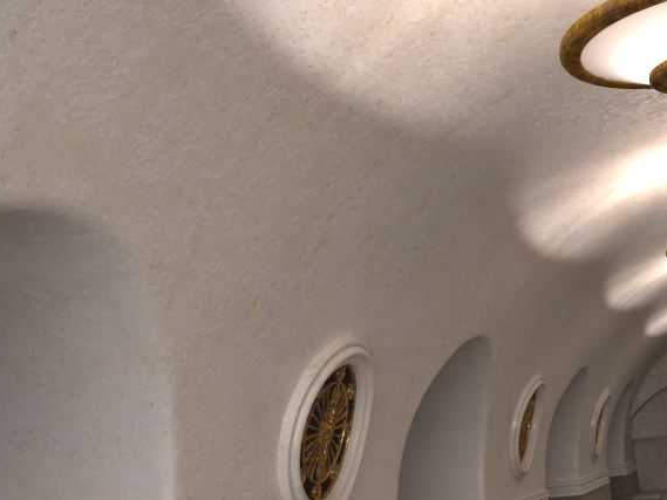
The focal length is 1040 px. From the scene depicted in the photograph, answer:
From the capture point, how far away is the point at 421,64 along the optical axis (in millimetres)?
4915

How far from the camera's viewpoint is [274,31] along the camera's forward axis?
158 inches

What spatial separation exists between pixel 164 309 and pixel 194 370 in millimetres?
494

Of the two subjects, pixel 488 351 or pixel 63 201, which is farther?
pixel 488 351

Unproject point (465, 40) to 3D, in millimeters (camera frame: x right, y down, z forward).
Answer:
(625, -984, 4930)

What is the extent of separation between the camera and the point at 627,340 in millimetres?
16336

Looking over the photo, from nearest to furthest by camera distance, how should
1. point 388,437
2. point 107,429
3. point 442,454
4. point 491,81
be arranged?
1. point 107,429
2. point 491,81
3. point 388,437
4. point 442,454

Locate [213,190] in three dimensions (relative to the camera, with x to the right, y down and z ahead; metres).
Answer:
(-0.50, -0.25, 4.44)

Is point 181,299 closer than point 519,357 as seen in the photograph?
Yes

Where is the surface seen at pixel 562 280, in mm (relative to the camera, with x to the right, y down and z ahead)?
(2274, 301, 10223)

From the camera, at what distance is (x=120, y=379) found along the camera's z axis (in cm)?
479

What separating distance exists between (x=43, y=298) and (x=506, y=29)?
2.48 metres

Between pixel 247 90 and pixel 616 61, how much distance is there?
1426mm

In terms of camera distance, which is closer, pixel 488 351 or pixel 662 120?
pixel 662 120

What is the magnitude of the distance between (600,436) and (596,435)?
263 mm

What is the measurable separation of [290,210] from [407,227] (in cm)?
144

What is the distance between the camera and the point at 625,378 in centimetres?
1898

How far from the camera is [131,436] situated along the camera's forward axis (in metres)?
4.92

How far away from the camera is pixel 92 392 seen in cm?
488

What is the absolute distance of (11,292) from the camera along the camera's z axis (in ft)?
14.8

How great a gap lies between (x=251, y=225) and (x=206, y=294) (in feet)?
1.24

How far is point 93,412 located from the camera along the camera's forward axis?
4936 mm

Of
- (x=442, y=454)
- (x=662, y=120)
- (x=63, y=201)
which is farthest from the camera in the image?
(x=442, y=454)
